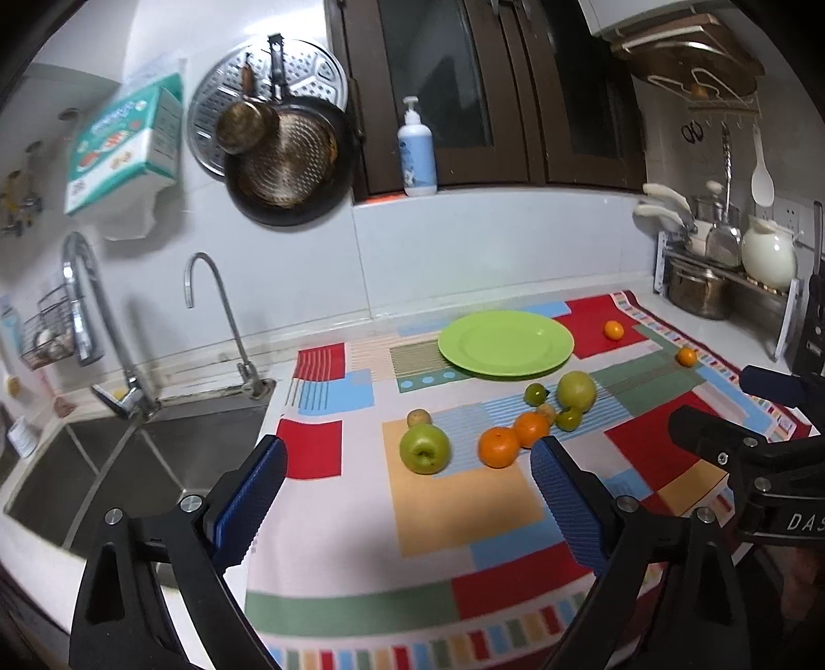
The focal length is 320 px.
Can you estimate how wide the green apple @ <425, 445> actually is? A rough figure will do. Spell it out.

Five centimetres.

Please report the distance between the lens and the green plate. A rough figure will do. Spell it out.

Fifty centimetres.

I need to know which of the large green fruit @ <577, 389> and the patchwork cloth is farther from the camera.

The large green fruit.

